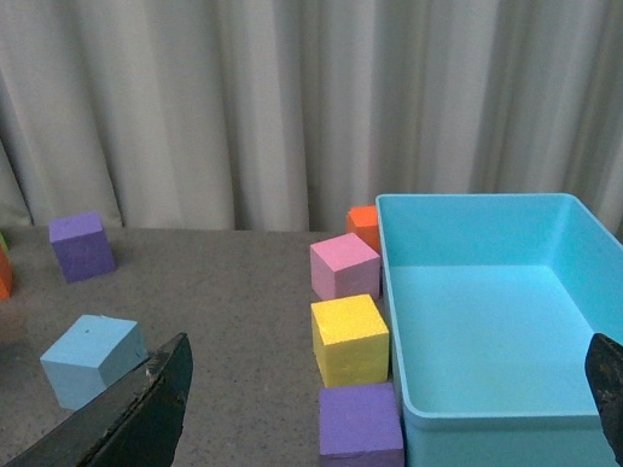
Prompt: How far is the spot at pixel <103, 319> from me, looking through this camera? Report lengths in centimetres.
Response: Somewhere near 45.4 centimetres.

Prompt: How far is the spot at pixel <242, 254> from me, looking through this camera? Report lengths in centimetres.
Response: Somewhere near 66.6 centimetres.

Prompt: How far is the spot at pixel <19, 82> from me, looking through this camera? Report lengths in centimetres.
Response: Somewhere near 61.9 centimetres.

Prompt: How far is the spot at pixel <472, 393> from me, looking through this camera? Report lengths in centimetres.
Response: Somewhere near 43.3 centimetres.

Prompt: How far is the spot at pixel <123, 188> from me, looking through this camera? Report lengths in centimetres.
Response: Somewhere near 72.5 centimetres.

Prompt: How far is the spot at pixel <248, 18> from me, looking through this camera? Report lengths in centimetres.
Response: Somewhere near 59.2 centimetres.

